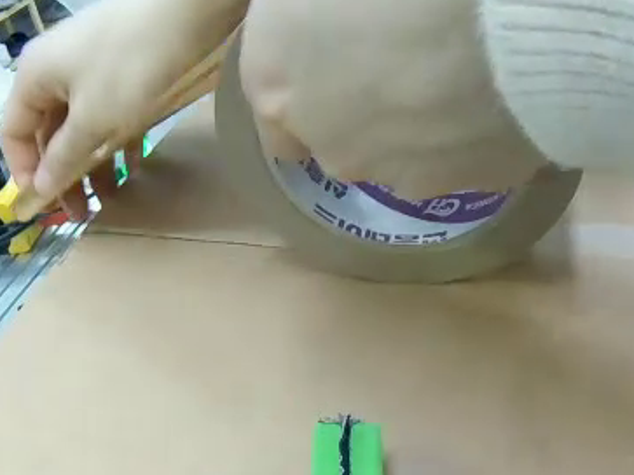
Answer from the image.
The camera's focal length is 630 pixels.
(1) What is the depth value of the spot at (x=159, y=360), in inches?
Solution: 8 in
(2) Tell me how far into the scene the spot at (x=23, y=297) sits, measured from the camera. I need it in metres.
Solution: 0.65 m
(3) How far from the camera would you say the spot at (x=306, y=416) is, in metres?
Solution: 0.18 m
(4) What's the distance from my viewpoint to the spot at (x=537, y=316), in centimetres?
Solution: 19 cm
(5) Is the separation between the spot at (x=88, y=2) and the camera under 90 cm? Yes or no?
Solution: Yes
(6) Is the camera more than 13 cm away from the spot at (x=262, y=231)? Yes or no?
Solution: Yes
